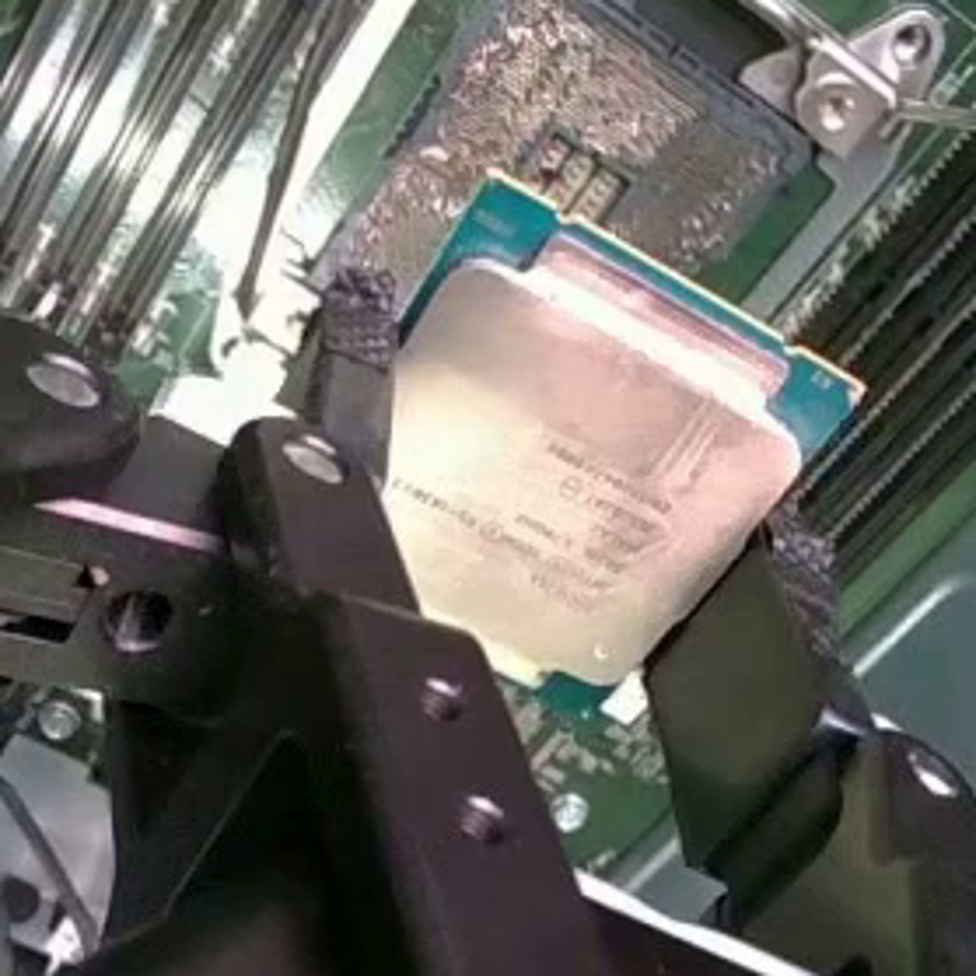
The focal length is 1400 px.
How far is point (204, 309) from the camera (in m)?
0.22
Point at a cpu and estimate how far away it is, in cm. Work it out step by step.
Position in the image: (596, 442)
Edges: (397, 354), (729, 556)
Apparent size = sqrt((729 - 397)**2 + (556 - 354)**2) = 389 px
Physical size ~ 4.2 cm
Distance from the camera = focal length * physical size / apparent size = 1400 * 4.2 / 389 = 15.1 cm
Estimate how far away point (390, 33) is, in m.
0.19
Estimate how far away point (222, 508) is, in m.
0.11
